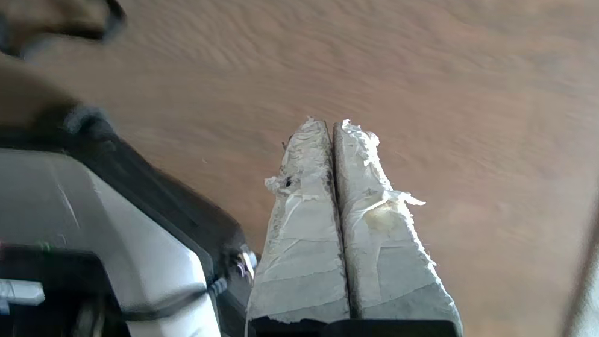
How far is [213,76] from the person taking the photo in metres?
0.558

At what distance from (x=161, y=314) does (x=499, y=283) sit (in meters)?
0.536

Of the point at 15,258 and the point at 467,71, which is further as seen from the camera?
the point at 467,71

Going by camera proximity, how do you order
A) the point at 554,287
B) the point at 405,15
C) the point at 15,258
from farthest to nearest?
the point at 554,287 > the point at 405,15 > the point at 15,258

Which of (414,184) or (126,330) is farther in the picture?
(414,184)

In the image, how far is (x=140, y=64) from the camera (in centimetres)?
55.8

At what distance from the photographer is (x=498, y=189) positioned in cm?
58.8

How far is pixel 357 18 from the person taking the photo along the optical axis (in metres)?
0.525

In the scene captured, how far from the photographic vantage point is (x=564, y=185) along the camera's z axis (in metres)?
0.586

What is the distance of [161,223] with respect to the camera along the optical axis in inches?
14.56

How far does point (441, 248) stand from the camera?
628 millimetres

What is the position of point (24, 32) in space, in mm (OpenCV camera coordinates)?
(-397, -196, 551)

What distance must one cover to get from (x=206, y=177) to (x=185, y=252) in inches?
9.18

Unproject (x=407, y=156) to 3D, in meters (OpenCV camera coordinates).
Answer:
(0.158, -0.018, 0.578)

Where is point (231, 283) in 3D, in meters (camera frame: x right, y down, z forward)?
(-0.073, 0.123, 0.421)

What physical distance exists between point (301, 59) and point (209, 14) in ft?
0.465

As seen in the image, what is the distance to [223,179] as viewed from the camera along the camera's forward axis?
0.604 meters

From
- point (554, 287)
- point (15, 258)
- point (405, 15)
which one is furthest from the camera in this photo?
point (554, 287)

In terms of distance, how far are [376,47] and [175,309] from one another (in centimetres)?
41.1

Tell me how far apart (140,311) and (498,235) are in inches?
20.57

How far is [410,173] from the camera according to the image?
0.586 meters

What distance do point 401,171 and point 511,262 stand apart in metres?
0.245

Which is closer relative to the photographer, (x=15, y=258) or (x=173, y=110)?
(x=15, y=258)
